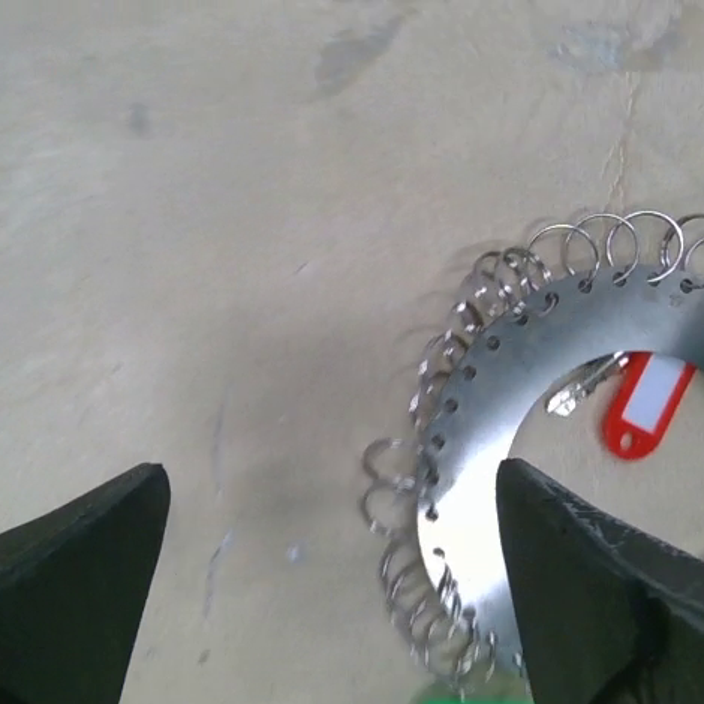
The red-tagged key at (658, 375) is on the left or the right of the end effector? right
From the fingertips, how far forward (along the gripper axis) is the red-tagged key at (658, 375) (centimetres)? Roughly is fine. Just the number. 6
